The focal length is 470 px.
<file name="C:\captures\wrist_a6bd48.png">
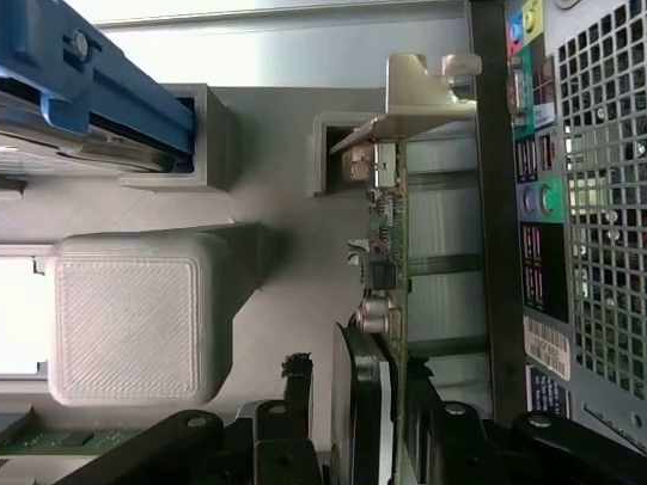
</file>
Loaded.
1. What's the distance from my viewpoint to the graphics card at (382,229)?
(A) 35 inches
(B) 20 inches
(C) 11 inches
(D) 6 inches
(D) 6 inches
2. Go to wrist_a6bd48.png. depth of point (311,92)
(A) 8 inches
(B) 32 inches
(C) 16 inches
(A) 8 inches
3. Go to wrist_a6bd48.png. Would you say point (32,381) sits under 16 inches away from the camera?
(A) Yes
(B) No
(A) Yes
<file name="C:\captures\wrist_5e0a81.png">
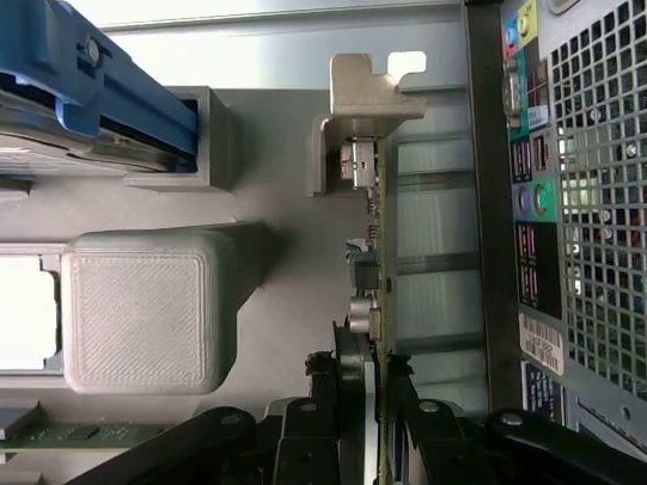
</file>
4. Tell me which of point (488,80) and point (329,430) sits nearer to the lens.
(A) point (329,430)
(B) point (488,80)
(A) point (329,430)
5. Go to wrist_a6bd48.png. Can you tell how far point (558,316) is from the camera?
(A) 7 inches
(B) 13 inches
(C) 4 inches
(A) 7 inches
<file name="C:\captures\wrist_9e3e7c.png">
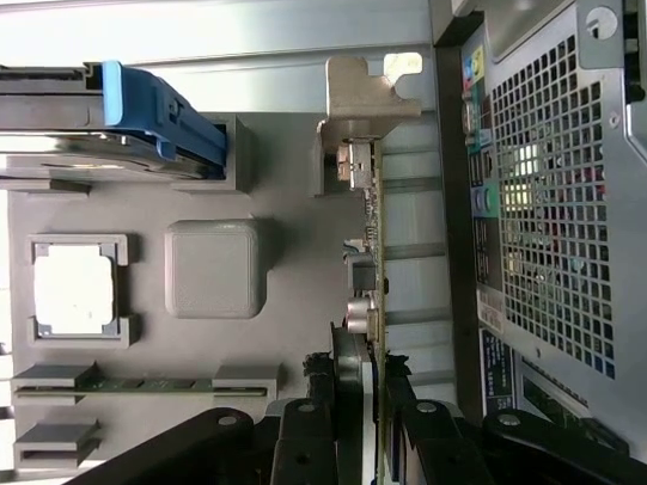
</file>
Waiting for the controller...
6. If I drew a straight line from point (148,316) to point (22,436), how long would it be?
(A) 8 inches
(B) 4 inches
(B) 4 inches
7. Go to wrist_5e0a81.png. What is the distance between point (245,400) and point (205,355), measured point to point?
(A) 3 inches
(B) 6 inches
(B) 6 inches
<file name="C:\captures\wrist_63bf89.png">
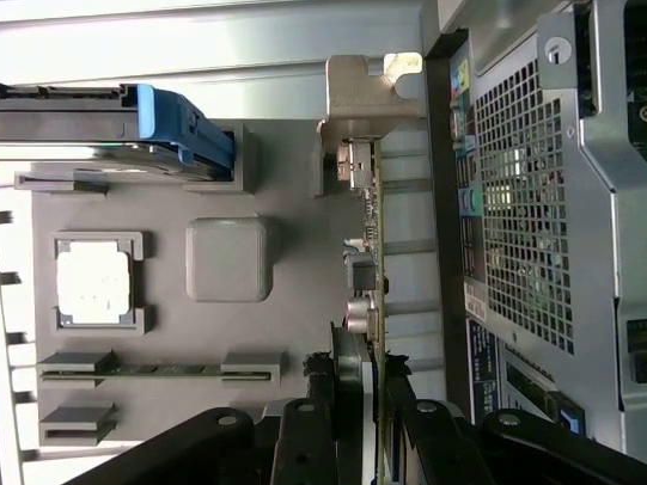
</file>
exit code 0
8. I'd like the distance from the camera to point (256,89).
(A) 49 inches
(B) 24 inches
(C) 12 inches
(C) 12 inches
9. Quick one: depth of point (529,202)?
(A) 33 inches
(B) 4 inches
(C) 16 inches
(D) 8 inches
(D) 8 inches
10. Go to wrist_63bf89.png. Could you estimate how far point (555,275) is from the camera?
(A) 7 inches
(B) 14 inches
(A) 7 inches
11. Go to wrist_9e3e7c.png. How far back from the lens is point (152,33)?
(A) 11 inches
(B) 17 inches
(A) 11 inches
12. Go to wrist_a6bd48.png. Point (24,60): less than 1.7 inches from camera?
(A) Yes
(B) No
(B) No
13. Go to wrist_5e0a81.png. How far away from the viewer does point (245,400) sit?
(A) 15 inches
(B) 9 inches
(B) 9 inches
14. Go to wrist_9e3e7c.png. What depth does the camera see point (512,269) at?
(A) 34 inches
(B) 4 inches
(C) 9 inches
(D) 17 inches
(C) 9 inches
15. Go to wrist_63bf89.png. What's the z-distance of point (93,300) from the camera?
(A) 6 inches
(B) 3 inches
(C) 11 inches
(C) 11 inches
